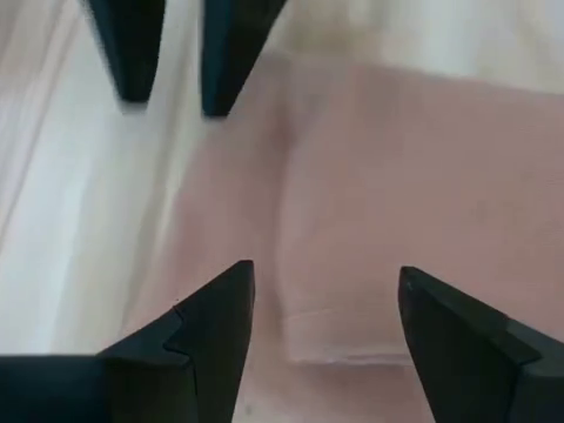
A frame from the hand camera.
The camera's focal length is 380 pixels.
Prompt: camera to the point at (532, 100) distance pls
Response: About 19.4 centimeters

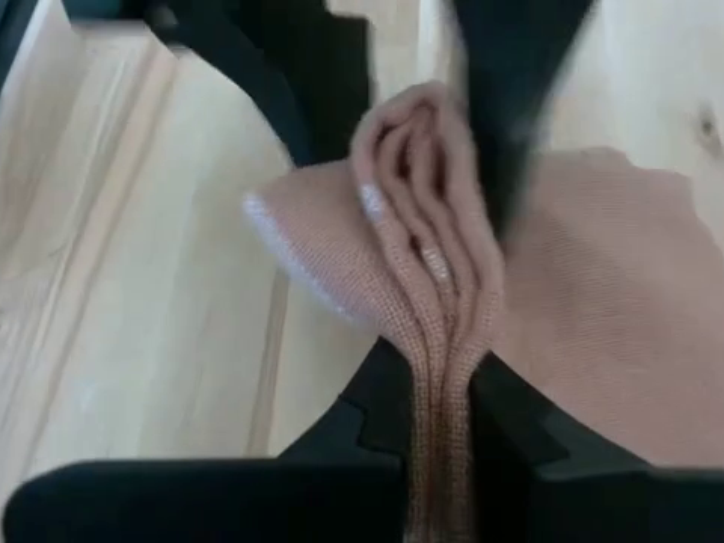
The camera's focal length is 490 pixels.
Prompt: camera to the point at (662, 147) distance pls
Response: About 19.8 centimeters

